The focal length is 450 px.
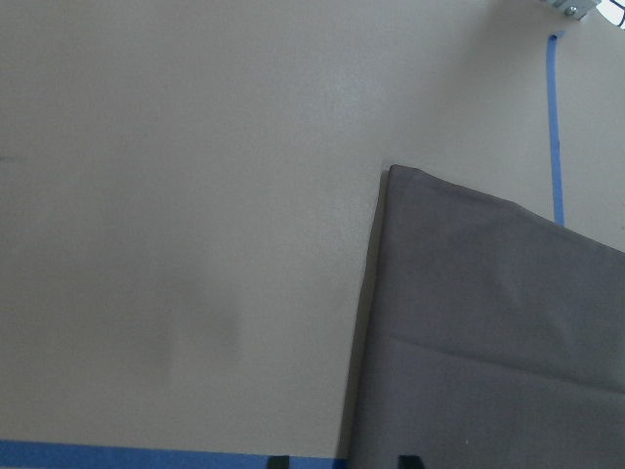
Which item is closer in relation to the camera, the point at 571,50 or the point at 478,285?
the point at 478,285

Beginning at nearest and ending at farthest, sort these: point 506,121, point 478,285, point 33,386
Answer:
point 33,386 → point 478,285 → point 506,121

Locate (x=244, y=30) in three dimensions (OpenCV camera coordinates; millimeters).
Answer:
(-41, -124, 273)

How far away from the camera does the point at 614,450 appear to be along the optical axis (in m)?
0.310

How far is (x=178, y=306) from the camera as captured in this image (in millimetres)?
221

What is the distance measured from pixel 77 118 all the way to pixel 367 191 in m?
0.163

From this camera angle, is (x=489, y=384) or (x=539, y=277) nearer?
(x=489, y=384)

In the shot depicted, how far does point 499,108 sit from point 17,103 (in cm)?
31.4

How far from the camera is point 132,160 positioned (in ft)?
0.751

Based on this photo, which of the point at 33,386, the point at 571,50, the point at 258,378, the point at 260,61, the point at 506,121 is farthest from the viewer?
the point at 571,50

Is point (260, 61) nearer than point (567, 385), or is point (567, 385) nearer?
point (260, 61)

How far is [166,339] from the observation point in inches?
8.47

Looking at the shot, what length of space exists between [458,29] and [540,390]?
268 millimetres

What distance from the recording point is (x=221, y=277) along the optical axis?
0.763ft

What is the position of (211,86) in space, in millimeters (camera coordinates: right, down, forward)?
(-57, -85, 256)

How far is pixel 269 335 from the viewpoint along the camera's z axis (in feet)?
0.771

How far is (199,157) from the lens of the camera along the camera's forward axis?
24.3cm

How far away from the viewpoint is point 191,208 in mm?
235

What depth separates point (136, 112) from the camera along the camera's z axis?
9.27 inches

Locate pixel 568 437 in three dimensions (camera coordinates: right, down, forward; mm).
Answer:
(168, 131, 296)

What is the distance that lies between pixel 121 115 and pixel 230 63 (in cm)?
7.1

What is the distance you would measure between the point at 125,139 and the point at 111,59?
0.148ft

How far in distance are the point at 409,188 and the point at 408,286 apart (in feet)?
0.211
